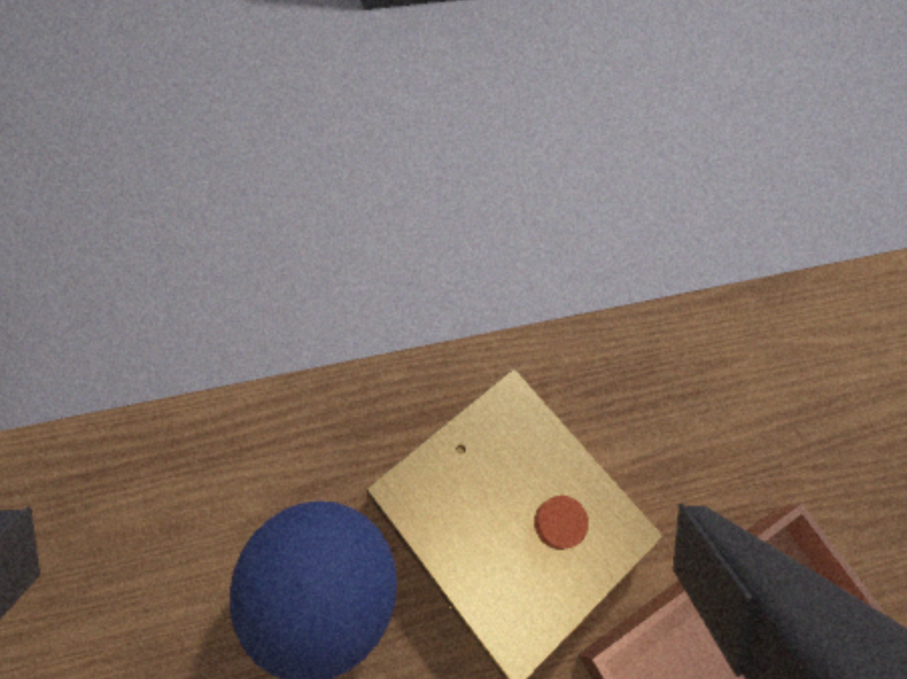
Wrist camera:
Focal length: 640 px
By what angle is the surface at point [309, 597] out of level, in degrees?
7 deg.

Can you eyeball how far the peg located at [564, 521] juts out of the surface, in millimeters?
11 millimetres.

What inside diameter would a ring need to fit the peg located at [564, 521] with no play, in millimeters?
22 millimetres.

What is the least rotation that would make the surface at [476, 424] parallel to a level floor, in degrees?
0 deg.

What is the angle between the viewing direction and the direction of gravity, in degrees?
21 deg.

